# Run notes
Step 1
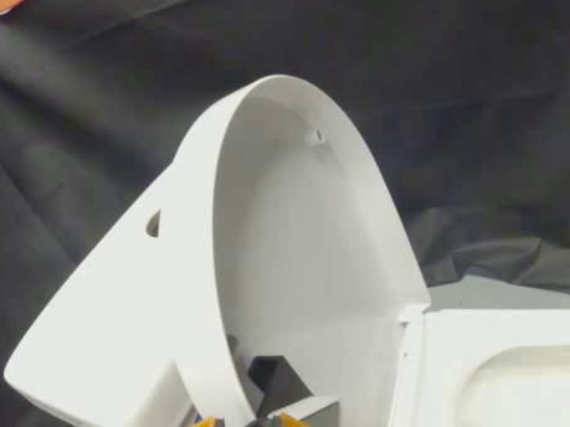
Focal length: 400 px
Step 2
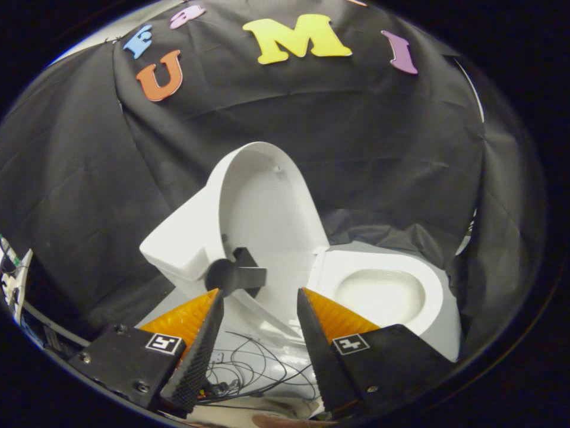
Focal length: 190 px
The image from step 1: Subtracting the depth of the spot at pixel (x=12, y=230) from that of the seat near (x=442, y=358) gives -35.6 centimetres.
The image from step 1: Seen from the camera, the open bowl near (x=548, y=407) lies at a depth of 38.8 centimetres.
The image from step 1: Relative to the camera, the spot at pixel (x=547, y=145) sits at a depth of 78.2 centimetres.
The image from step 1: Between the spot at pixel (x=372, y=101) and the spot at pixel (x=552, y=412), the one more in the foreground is the spot at pixel (x=552, y=412).
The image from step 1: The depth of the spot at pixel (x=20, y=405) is 74.6 centimetres.
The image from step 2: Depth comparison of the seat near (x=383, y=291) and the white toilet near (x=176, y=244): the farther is the seat.
